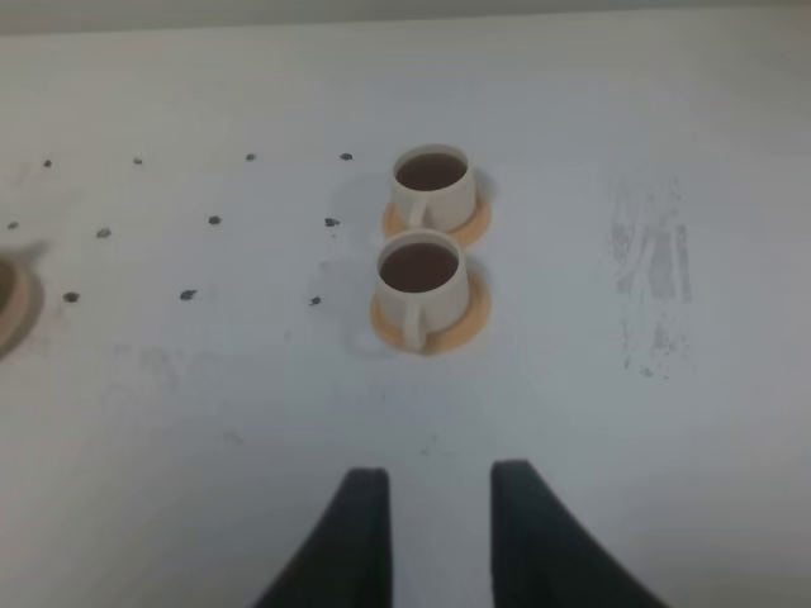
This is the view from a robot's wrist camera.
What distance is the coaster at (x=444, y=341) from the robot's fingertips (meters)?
0.324 m
